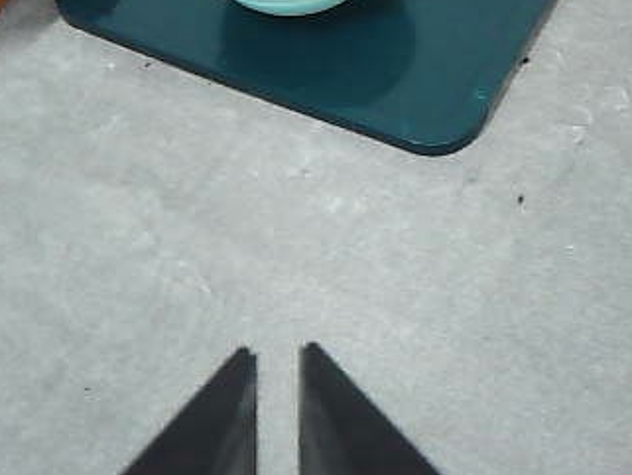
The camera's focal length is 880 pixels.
Point (603, 22) — depth in cm?
Its depth is about 46.4cm.
What distance separates point (369, 322) from the camera in cm?
Roughly 39.2cm from the viewpoint.
Of point (406, 32) and point (77, 444), which lies nearer to the camera?
It looks like point (77, 444) is nearer.
